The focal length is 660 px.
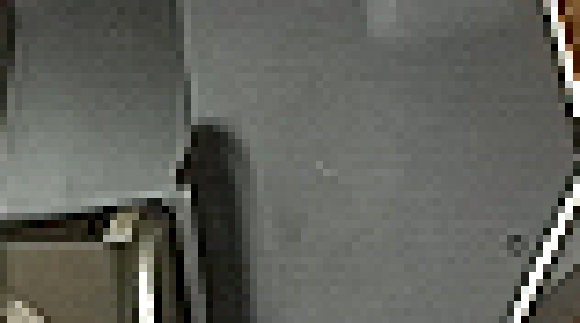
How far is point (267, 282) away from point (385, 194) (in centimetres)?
8.5

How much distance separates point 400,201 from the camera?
39.8 cm

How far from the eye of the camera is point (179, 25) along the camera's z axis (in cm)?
46.7

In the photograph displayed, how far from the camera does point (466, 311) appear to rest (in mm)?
380

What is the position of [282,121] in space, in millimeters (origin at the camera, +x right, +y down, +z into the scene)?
(-6, -25, 419)

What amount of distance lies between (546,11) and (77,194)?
33.1 centimetres

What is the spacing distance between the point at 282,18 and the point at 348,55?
0.05m

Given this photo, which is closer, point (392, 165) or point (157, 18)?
point (392, 165)

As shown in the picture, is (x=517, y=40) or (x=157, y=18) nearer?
(x=517, y=40)

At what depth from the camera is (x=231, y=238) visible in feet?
1.33

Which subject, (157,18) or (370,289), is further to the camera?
(157,18)

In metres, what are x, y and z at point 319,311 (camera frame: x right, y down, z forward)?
(0.016, 0.086, 0.387)

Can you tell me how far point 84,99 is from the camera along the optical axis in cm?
49.1

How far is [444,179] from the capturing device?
0.40m

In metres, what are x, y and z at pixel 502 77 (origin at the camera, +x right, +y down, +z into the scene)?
(0.118, -0.048, 0.406)

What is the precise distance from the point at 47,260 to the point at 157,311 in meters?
0.07

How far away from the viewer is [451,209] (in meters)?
0.39

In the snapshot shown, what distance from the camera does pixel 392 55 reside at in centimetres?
41.9

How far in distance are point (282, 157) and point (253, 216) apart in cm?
4.0

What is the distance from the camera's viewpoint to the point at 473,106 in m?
0.41

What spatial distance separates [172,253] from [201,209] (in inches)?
1.71
